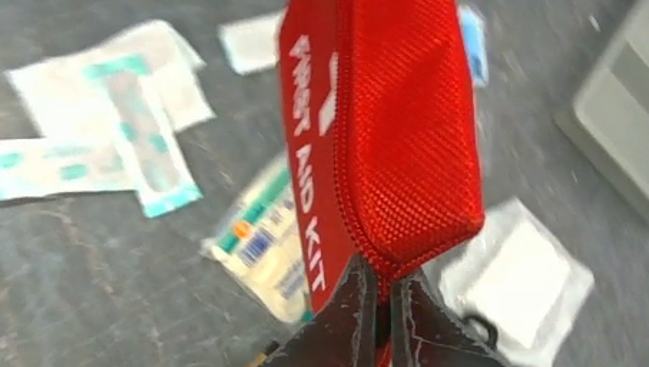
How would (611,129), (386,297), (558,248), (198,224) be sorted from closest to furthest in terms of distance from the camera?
(386,297) → (198,224) → (558,248) → (611,129)

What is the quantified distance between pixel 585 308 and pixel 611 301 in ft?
0.089

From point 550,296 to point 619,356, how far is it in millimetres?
91

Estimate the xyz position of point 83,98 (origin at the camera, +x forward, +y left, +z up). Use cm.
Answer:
(35.0, 12.8, 4.6)

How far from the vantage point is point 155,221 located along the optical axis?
1.182ft

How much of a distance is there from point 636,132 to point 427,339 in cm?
48.0

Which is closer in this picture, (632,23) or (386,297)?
(386,297)

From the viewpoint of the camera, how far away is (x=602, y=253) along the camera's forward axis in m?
0.467

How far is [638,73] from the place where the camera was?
0.478 metres

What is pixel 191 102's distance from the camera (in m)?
0.374

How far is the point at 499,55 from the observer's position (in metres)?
0.459

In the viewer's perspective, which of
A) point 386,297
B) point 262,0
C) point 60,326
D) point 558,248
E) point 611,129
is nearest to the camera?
point 386,297

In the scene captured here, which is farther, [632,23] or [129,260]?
[632,23]

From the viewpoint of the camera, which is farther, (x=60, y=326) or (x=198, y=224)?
(x=198, y=224)

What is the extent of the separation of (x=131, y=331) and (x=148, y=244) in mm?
48

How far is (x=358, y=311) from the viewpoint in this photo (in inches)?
4.06

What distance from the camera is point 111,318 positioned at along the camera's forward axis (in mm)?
346

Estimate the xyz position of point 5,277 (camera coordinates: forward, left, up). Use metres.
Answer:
(0.333, 0.161, -0.048)

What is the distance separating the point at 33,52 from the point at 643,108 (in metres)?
0.452

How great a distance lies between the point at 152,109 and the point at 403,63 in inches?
10.24

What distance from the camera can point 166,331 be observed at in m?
0.353

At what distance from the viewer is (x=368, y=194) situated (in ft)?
0.395

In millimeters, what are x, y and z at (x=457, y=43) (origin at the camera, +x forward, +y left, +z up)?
(130, -29, 30)
